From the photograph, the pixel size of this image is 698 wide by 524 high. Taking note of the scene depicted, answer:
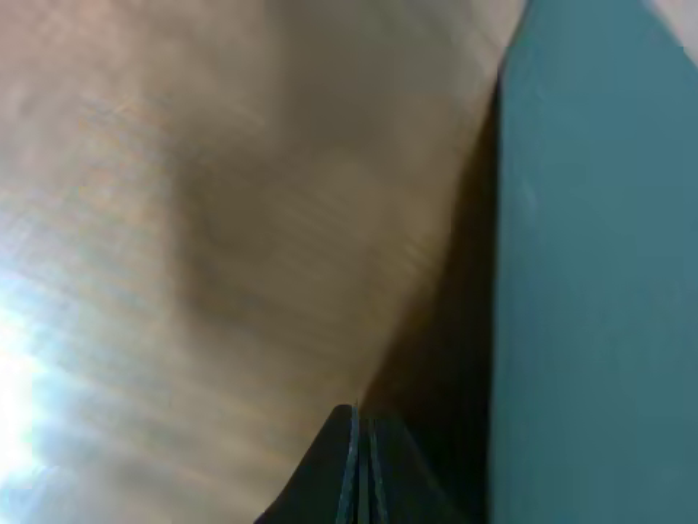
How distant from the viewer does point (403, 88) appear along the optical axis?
17.8cm

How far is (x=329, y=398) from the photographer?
18.0 centimetres

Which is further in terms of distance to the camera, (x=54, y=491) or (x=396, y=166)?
(x=396, y=166)

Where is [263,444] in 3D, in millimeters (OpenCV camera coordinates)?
(-31, 66, 171)

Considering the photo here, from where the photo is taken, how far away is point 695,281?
10.82 inches

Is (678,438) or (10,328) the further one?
(678,438)

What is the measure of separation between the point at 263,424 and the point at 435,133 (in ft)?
0.42

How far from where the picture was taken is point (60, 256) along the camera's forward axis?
0.14m

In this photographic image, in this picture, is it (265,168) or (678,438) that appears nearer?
(265,168)

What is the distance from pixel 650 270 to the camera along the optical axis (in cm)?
25.4

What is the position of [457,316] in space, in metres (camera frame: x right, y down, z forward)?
(0.047, 0.023, 0.202)

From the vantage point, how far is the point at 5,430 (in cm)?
13.7

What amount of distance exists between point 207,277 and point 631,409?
0.25m

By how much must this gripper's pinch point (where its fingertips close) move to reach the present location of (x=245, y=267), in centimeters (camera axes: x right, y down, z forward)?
(-3.7, -3.2, 6.6)

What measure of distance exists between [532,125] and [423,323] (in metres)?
0.10

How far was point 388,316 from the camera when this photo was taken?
0.19 meters

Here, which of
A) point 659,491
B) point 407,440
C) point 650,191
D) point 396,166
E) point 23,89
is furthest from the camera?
point 659,491

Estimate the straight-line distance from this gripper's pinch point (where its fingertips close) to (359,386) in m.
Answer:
0.09

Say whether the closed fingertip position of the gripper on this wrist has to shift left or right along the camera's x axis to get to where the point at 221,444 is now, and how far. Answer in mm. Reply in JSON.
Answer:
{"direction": "left", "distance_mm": 46}

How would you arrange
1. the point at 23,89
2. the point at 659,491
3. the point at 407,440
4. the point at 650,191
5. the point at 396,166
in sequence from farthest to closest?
the point at 659,491 → the point at 650,191 → the point at 396,166 → the point at 23,89 → the point at 407,440

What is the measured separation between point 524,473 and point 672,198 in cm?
17.0

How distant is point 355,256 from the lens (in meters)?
0.18

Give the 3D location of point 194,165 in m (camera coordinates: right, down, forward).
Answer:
(-0.049, -0.031, 0.150)

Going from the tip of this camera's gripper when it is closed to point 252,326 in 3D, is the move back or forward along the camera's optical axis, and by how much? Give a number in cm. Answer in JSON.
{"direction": "forward", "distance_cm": 6.9}

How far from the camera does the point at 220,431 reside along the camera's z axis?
164mm

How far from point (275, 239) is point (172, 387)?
0.195 feet

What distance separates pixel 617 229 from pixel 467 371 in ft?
0.37
